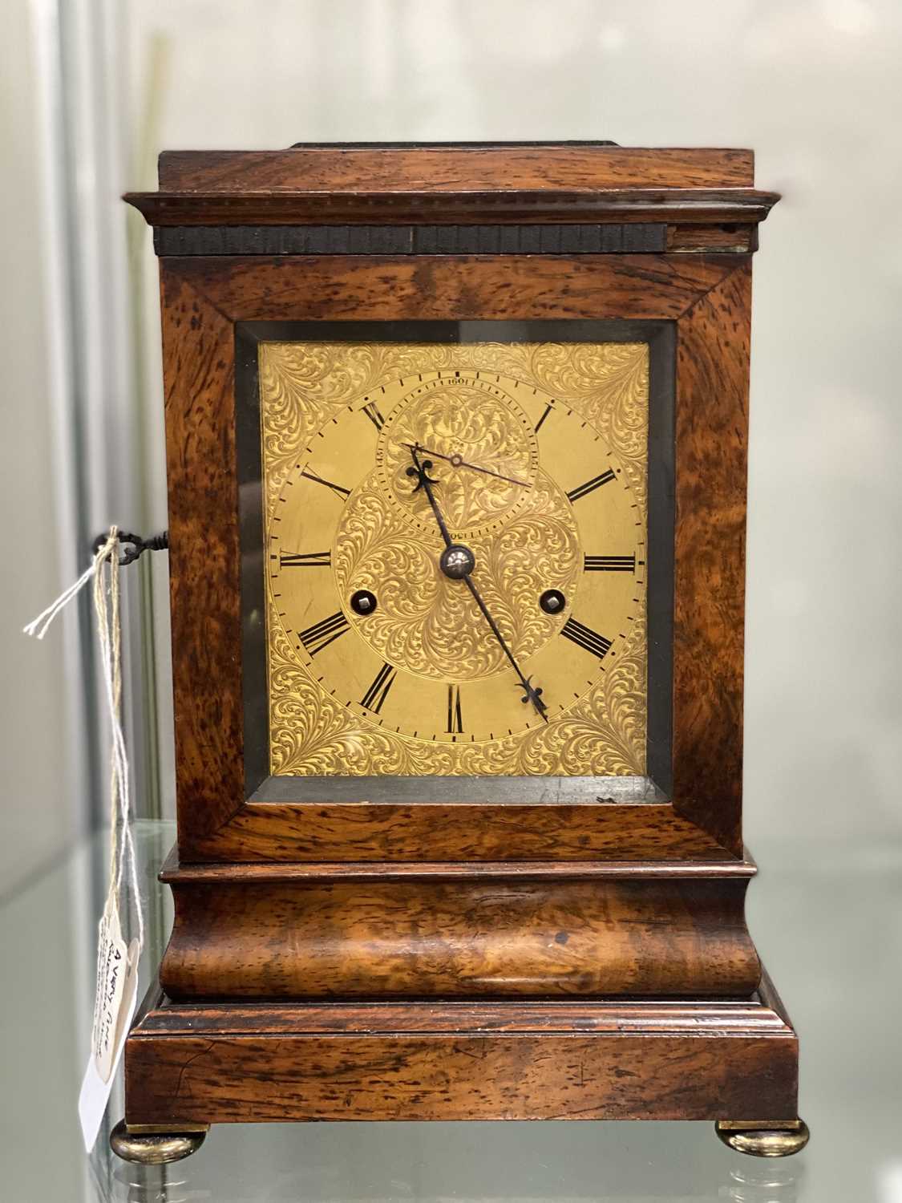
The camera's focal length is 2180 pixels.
What does the rosewood clock case measure lengthwise?
271 millimeters
I need the width of the rosewood clock case.
158 millimeters
What's the z-distance of the rosewood clock case from the camera?
621 millimeters
Tell me the actual length of the brass bun foot near 154,1144.
26 millimeters
